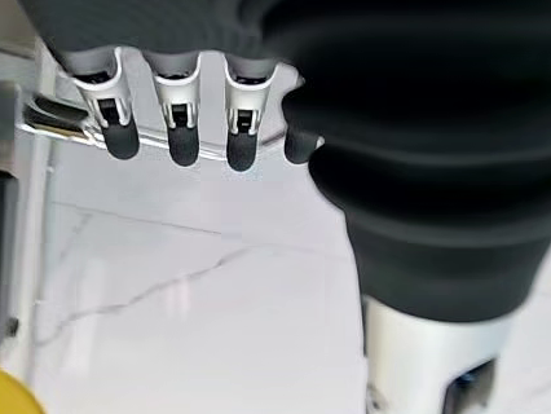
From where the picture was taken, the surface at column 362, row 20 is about 5.3 centimeters away.
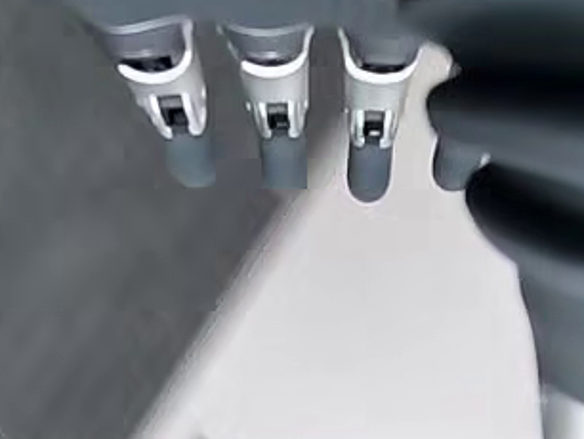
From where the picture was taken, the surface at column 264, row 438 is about 55.7 centimeters away.
